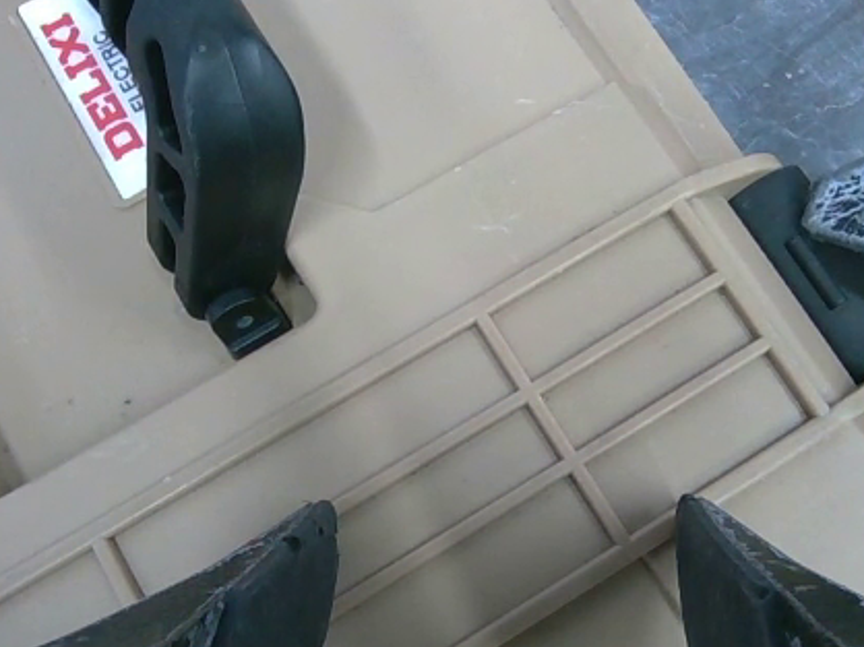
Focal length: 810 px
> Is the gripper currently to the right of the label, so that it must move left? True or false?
True
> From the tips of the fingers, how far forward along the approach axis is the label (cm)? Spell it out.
Eleven centimetres
